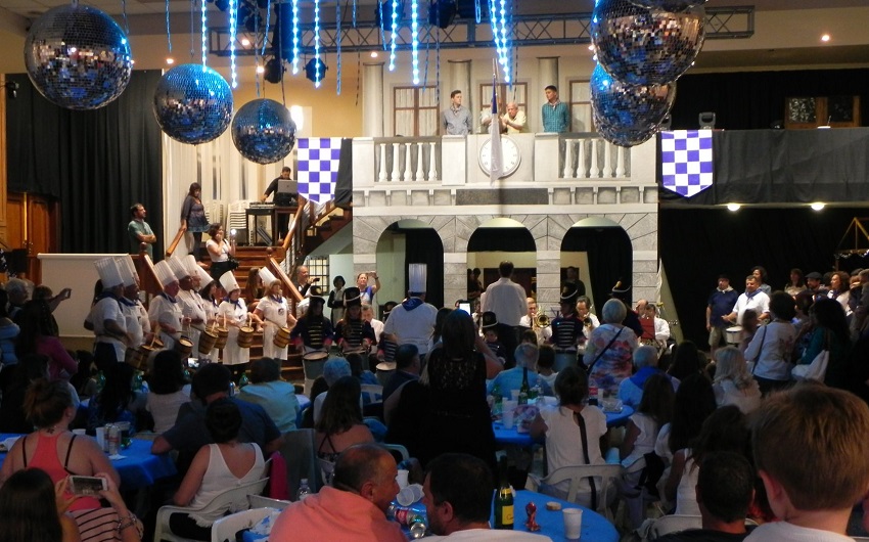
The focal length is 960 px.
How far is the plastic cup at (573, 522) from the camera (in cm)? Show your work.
Endpoints: (572, 507), (572, 541)
Real span ≈ 12.8 cm
Span in the image = 541 − 507 = 34 px
Distance = focal length × real span ÷ span in the image = 960 × 12.8 ÷ 34 = 361.4 cm
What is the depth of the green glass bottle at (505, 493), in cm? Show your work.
Endpoints: (503, 457), (503, 529)
Real span ≈ 27.1 cm
Span in the image = 529 − 457 = 72 px
Distance = focal length × real span ÷ span in the image = 960 × 27.1 ÷ 72 = 361.3 cm
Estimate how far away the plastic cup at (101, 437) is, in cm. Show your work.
Endpoints: (103, 426), (103, 451)
Real span ≈ 13.4 cm
Span in the image = 451 − 426 = 25 px
Distance = focal length × real span ÷ span in the image = 960 × 13.4 ÷ 25 = 514.6 cm
